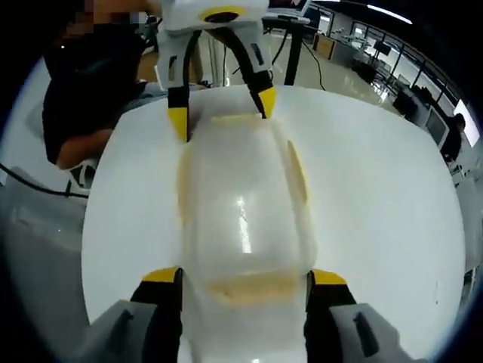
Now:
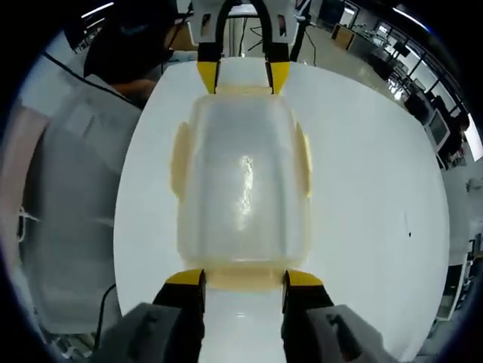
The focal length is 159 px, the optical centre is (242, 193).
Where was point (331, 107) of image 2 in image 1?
[374, 172]
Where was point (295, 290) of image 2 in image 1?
on the gripper
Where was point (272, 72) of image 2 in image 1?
moved
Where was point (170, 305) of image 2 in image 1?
on the gripper
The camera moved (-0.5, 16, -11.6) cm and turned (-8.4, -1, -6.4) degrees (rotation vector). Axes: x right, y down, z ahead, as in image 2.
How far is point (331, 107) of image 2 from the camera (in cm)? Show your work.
Match in image 1: (374, 172)
Lens distortion: too large to triangulate
Depth ≈ 27.4 cm
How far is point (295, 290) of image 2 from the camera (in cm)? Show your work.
Match in image 1: it moves with the camera, so can't triangulate
Depth ≈ 7.7 cm
